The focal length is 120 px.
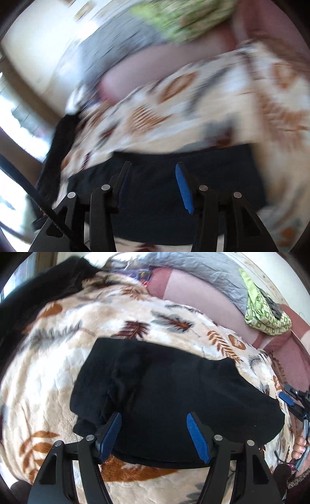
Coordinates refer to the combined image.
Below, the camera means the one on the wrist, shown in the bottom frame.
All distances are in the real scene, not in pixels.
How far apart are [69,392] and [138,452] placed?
10.6 centimetres

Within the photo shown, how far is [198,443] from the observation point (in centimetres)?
7.7

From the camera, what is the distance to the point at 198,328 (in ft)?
1.094

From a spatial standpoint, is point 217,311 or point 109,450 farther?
point 217,311

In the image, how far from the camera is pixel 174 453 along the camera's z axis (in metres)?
0.113

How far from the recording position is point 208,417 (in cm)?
14.9

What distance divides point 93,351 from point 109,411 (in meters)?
0.073

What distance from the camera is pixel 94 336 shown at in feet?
0.585

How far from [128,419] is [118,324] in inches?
7.75

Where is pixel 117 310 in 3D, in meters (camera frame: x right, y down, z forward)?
(-0.091, -0.177, 0.247)

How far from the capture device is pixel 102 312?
0.685 feet

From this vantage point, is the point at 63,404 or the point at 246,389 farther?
the point at 246,389

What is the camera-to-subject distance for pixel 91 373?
11.2 centimetres

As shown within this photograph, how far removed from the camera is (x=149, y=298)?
1.269 ft

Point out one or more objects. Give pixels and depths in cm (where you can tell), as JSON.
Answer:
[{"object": "green patterned cloth", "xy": [265, 314]}, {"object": "black pants", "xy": [174, 391], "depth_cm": 15.0}, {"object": "pink sofa", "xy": [194, 290], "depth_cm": 40.6}, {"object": "grey cloth", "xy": [203, 269]}]

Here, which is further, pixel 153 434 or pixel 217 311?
pixel 217 311

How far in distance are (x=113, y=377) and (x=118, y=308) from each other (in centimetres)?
23.1

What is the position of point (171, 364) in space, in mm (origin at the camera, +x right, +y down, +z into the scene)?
(25, -25, 170)
